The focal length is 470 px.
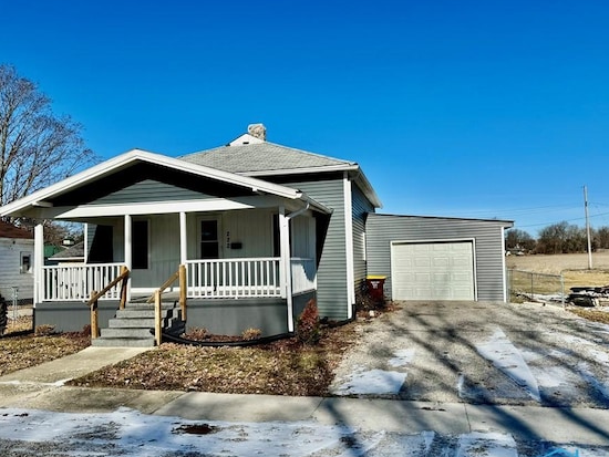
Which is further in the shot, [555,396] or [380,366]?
[380,366]

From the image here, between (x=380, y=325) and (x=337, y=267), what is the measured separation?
2.04 metres

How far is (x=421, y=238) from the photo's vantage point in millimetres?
16010

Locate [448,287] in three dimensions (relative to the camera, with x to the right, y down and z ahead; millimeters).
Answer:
(4907, 1996, 15873)

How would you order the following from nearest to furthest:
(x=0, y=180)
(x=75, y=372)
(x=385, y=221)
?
1. (x=75, y=372)
2. (x=385, y=221)
3. (x=0, y=180)

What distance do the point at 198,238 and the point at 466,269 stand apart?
9.03 m

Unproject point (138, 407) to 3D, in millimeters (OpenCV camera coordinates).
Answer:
(-1914, 2075, 5357)

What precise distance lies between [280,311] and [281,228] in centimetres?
170

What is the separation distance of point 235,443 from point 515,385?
3.80 meters

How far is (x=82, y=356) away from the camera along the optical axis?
8.09 meters

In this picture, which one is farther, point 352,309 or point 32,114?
point 32,114

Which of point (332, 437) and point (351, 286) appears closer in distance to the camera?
point (332, 437)

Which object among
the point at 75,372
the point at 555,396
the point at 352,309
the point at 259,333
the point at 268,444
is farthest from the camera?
the point at 352,309

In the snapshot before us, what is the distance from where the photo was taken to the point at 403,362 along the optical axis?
7335 mm

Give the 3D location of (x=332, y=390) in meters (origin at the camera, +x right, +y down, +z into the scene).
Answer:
(0.36, 2.08, 5.98)

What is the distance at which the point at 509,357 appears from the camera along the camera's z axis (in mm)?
7469

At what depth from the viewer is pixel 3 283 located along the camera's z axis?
20.0 meters

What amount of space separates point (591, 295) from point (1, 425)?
16.9m

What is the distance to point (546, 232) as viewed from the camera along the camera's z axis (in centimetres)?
6339

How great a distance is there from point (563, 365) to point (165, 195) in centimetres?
831

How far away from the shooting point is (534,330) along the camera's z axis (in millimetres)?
9846

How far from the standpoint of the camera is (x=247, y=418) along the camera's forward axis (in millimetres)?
4918

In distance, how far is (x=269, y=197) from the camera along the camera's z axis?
981 cm
